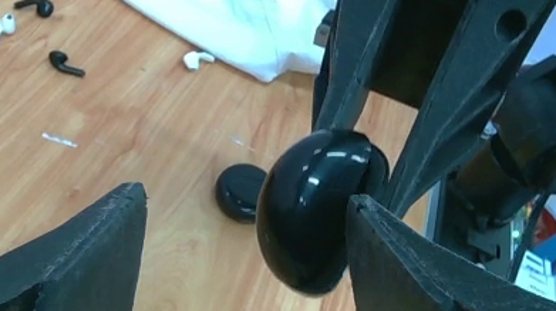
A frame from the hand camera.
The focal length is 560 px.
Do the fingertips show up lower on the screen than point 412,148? Yes.
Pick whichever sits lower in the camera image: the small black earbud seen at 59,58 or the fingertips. The fingertips.
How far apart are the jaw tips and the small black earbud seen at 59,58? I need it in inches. 13.6 inches.
